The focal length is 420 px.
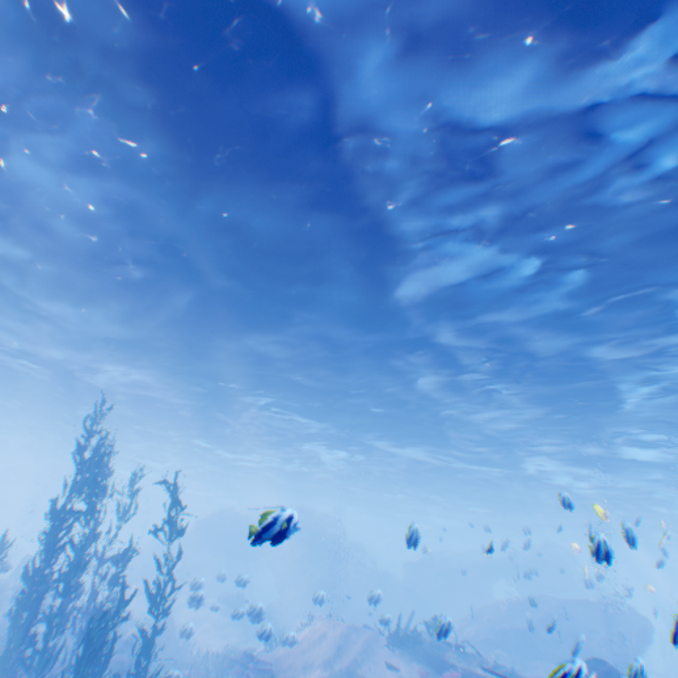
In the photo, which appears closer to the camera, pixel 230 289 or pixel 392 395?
pixel 230 289

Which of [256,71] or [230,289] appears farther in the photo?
[230,289]

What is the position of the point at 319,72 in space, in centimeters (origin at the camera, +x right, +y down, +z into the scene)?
(-36, -428, 710)

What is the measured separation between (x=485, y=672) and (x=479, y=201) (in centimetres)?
1439

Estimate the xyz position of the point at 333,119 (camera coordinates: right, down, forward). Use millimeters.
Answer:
(-138, -3870, 7784)

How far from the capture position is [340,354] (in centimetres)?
1585

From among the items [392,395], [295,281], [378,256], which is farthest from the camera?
[392,395]

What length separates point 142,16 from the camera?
258 inches

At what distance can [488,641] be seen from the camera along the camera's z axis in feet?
76.9

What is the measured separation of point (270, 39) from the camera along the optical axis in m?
6.73

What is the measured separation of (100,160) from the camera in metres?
8.96

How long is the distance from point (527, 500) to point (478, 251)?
3257cm

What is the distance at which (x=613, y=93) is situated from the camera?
7089 mm

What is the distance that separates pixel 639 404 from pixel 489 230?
1187 centimetres

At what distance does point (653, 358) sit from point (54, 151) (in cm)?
1722

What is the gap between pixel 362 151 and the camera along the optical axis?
8.29 m

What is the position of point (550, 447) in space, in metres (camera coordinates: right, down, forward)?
(11.05, 5.85, 22.78)

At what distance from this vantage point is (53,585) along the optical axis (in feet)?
31.7

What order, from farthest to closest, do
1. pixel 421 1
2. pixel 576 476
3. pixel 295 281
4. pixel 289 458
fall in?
pixel 289 458
pixel 576 476
pixel 295 281
pixel 421 1

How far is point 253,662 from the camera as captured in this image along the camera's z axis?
14.3 meters

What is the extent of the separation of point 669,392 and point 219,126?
17.0m

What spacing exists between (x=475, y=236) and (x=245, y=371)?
38.3ft

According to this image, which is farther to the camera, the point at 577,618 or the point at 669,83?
the point at 577,618
